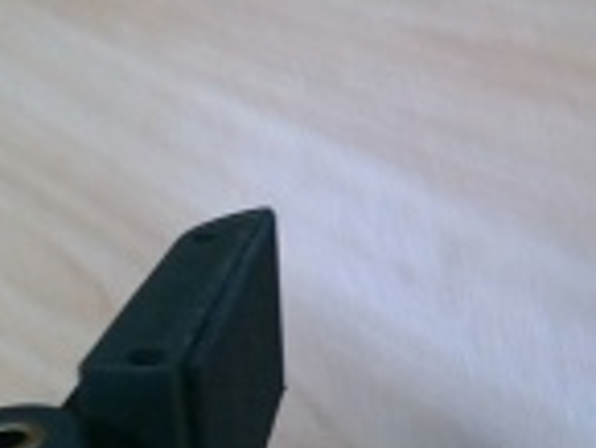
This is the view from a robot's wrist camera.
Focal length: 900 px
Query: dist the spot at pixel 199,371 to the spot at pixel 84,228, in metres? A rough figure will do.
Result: 0.09 m
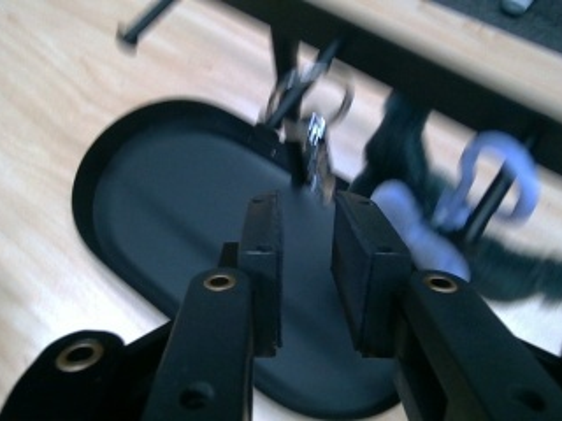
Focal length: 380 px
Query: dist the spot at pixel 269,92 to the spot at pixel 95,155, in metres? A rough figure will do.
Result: 0.16 m
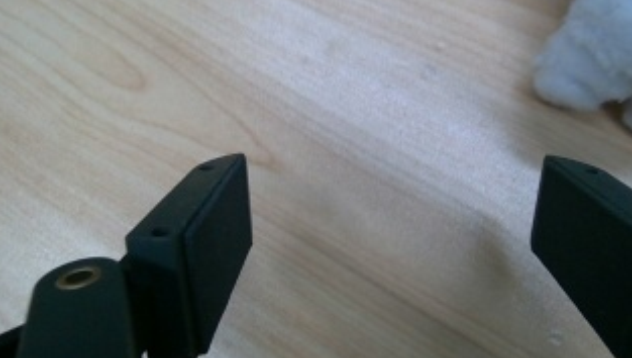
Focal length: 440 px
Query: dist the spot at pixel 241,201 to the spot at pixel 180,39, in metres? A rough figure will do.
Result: 0.07 m
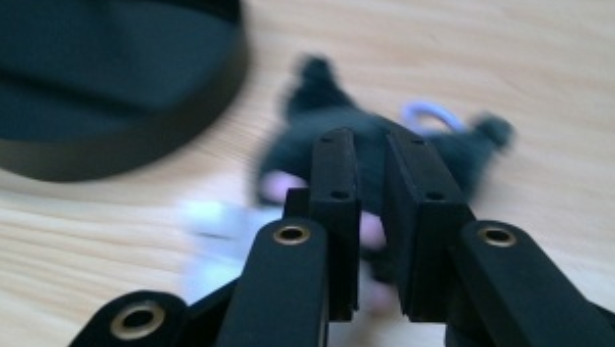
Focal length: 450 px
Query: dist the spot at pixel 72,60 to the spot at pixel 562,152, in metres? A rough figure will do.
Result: 0.25 m
